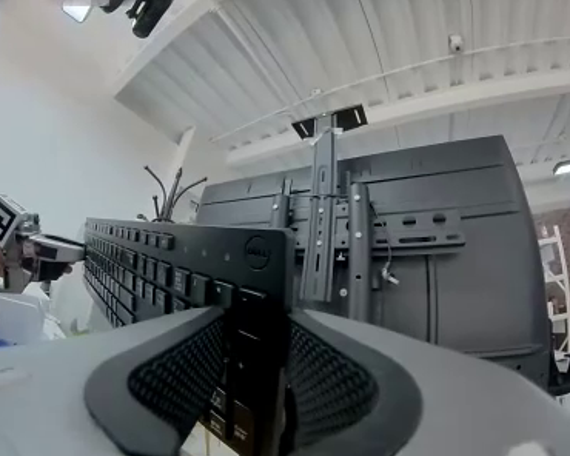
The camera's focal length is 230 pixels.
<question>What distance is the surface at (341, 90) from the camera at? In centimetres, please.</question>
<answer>about 178.6 centimetres</answer>
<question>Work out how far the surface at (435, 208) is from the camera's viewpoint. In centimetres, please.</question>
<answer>about 47.7 centimetres</answer>
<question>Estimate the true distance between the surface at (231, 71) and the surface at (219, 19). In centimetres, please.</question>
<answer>about 47.5 centimetres</answer>
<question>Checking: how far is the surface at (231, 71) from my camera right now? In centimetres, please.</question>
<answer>about 170.2 centimetres</answer>
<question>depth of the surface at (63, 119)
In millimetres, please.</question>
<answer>about 1296 millimetres</answer>
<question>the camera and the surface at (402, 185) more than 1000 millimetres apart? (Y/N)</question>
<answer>N</answer>
